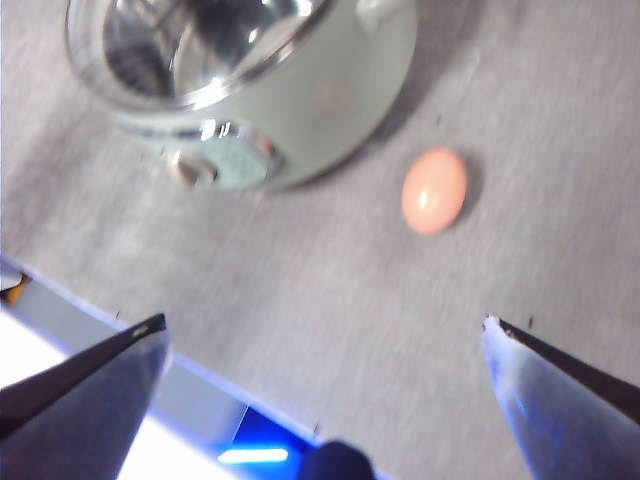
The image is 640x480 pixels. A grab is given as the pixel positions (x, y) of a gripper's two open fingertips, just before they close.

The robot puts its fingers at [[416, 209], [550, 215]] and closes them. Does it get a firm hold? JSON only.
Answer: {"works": false, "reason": "finger_hits_object"}

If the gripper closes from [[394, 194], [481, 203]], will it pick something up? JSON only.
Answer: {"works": true}

